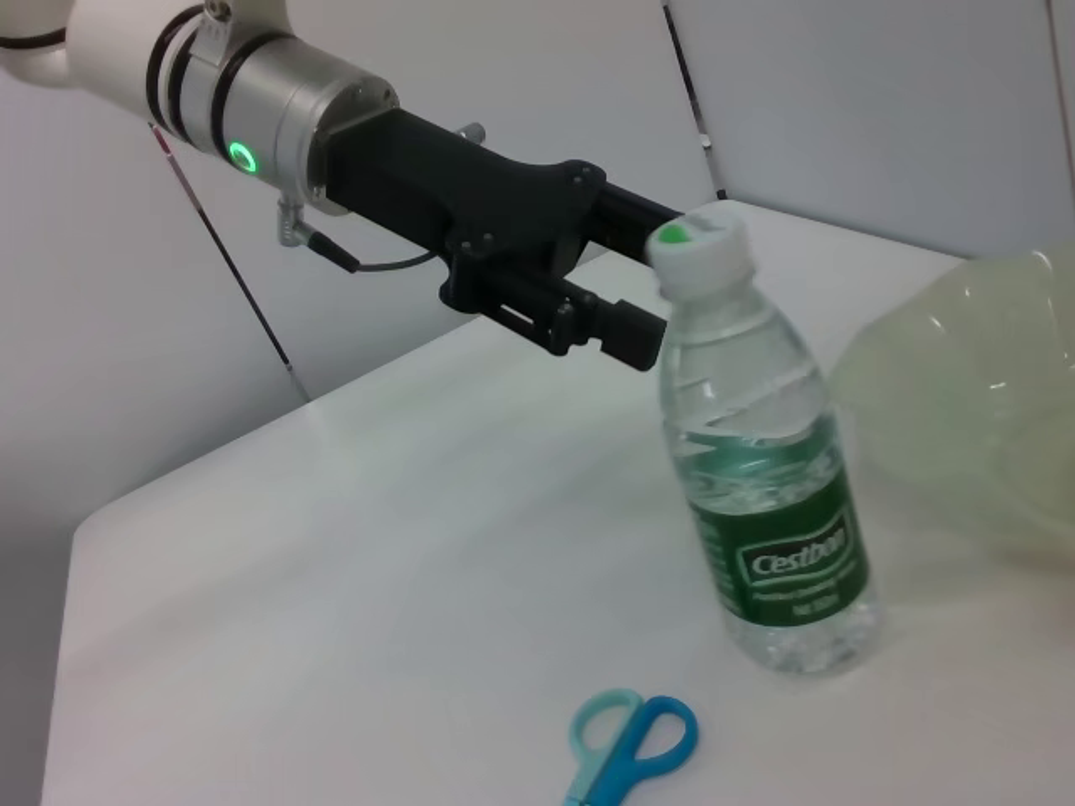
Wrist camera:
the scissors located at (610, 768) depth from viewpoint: 38.0 centimetres.
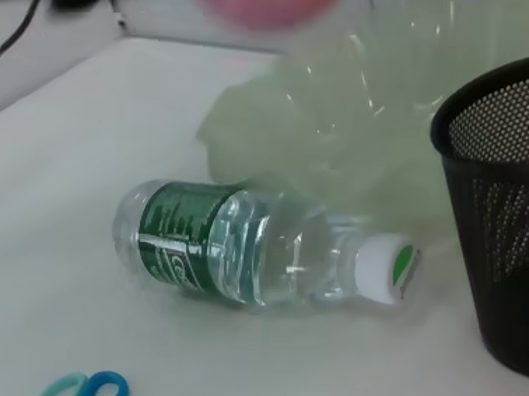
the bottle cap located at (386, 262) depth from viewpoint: 37.4 centimetres.
